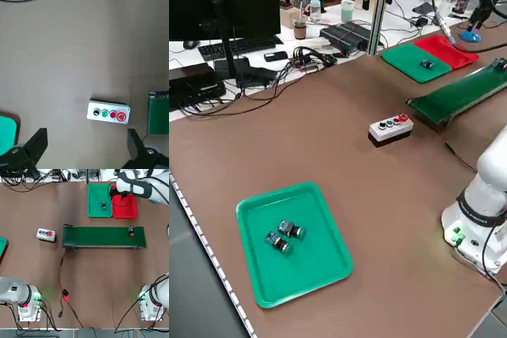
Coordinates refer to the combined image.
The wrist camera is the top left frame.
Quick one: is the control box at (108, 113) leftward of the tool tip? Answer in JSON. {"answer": false}
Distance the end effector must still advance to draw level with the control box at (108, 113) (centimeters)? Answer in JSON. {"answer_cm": 38.3}
